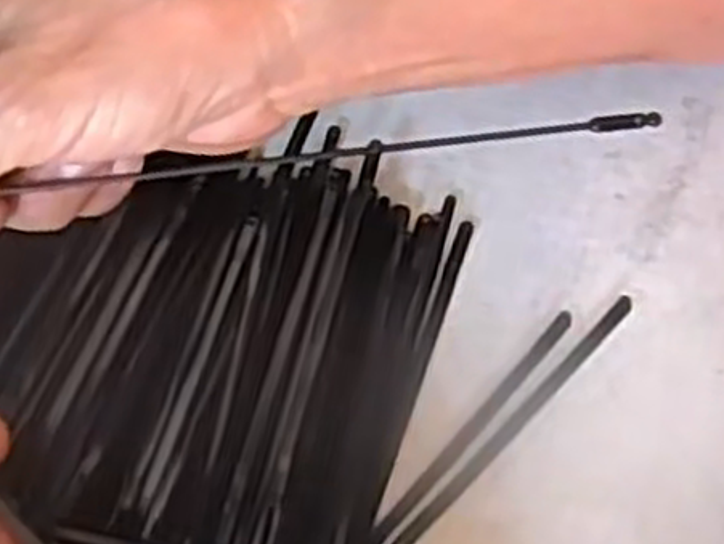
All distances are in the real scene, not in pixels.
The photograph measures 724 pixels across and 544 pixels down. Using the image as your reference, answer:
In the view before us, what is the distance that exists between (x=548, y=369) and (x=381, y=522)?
5.9 cm

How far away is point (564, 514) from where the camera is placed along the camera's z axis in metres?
0.318

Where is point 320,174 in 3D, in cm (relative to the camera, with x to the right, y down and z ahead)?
(-1.1, -2.6, 32.5)

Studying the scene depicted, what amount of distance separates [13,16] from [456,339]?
14.4 cm

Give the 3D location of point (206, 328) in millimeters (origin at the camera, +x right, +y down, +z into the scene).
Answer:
(-41, 14, 321)

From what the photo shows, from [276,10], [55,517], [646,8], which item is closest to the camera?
[276,10]

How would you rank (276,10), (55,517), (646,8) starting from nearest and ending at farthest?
1. (276,10)
2. (646,8)
3. (55,517)

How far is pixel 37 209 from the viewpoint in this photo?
27.8 centimetres

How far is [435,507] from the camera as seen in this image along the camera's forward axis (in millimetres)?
317

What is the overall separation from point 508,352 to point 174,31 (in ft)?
0.433

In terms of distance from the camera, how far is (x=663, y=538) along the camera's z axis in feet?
1.039

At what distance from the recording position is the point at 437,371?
325 millimetres

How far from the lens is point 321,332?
0.322 meters

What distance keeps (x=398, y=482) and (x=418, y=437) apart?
0.012 meters

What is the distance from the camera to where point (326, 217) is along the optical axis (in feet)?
1.068

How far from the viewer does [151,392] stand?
319 millimetres

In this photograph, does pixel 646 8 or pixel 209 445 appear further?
pixel 209 445

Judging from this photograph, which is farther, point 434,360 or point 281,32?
point 434,360

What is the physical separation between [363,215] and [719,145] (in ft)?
0.338

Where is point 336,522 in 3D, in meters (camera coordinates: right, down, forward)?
(-0.006, 0.062, 0.314)

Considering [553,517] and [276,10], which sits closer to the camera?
[276,10]

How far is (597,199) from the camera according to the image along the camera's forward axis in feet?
1.097

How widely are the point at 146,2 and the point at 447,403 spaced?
0.136 meters
